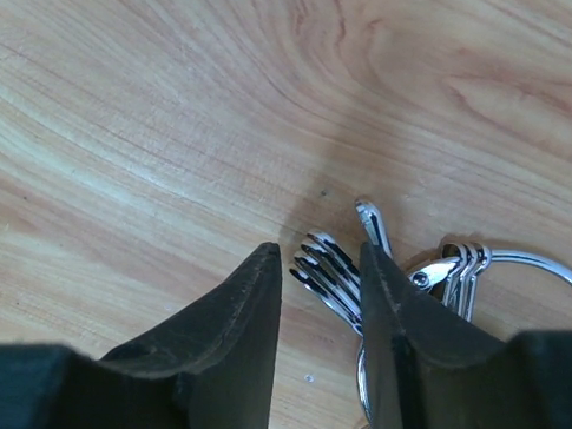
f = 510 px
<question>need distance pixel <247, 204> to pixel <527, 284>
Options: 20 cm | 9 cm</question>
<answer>9 cm</answer>
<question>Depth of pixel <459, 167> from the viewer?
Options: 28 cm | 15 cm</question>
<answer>15 cm</answer>
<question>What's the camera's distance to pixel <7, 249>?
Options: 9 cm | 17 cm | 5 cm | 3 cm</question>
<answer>17 cm</answer>
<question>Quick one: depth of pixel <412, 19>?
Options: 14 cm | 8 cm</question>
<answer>14 cm</answer>
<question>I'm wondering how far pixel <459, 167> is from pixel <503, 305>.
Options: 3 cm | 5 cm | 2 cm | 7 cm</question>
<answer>5 cm</answer>
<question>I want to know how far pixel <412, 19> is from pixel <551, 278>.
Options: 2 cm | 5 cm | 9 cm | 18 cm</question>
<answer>9 cm</answer>
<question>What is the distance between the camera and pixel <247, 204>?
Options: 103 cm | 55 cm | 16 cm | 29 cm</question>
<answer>16 cm</answer>
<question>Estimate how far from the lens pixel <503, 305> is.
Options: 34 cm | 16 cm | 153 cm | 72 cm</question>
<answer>16 cm</answer>
